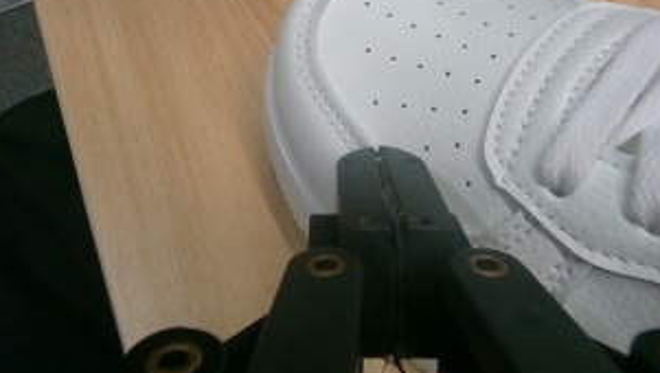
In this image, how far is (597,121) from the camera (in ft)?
0.31

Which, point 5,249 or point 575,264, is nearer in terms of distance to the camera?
point 575,264

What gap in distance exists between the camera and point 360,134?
0.421 feet

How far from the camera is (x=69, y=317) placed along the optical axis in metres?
0.21

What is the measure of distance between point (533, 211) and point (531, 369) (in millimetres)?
57

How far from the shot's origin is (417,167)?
106mm

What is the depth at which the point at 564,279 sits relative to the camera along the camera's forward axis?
0.10m

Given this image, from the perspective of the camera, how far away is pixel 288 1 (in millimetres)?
200

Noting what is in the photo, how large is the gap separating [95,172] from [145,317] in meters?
0.06

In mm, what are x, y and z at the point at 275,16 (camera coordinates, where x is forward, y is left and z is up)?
(197, 23, 72)

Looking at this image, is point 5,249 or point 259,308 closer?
point 259,308

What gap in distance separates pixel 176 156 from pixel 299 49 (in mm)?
64

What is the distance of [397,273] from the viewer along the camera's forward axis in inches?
3.13

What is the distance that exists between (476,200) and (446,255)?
0.04 m

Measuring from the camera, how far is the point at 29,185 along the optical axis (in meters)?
0.23

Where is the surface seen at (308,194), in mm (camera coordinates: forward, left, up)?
(134, 6, -2)

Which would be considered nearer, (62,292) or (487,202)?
(487,202)
